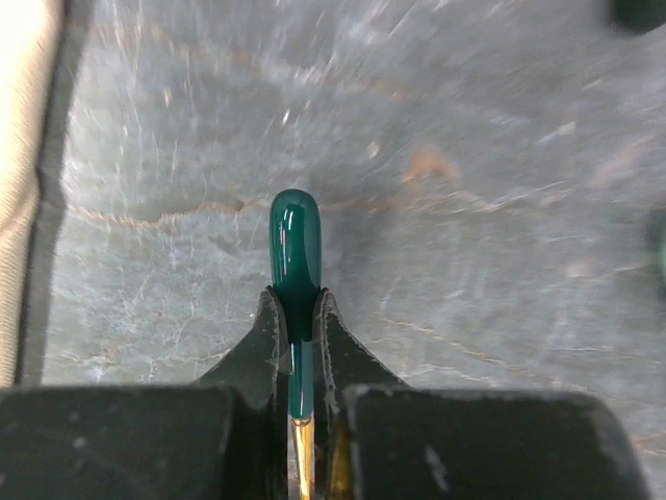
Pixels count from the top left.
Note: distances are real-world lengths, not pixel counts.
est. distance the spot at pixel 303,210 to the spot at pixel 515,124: 3.6 inches
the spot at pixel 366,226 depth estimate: 6.7 inches
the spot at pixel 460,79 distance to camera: 6.2 inches
